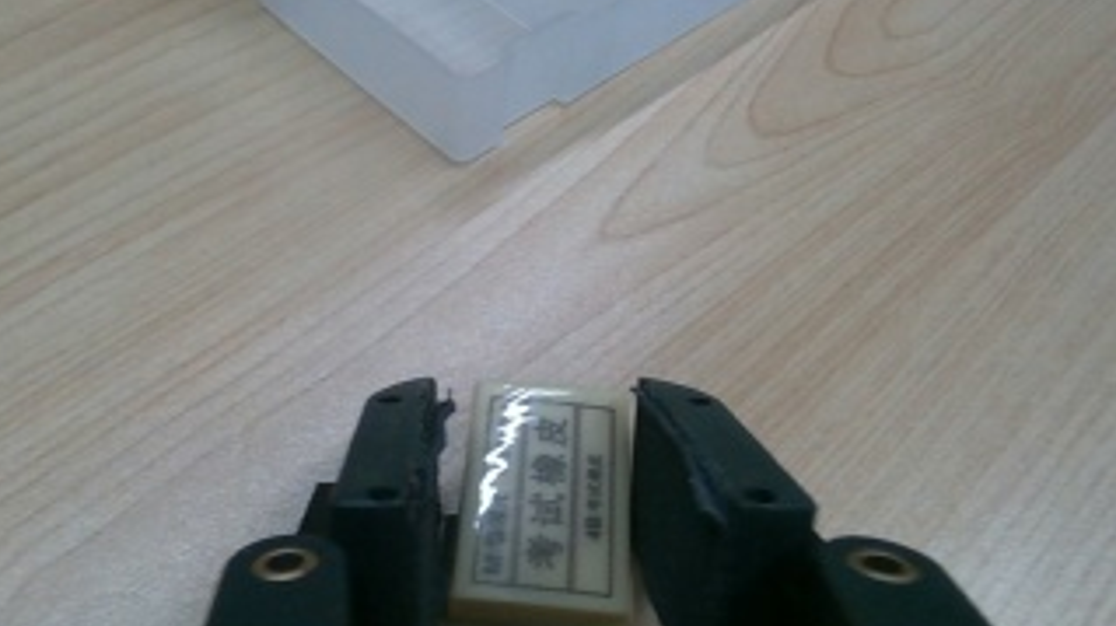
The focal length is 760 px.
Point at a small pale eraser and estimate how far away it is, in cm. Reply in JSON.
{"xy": [540, 575], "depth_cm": 8.6}
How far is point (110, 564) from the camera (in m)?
0.11
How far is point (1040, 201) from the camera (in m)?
0.15
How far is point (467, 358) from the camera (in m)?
0.13
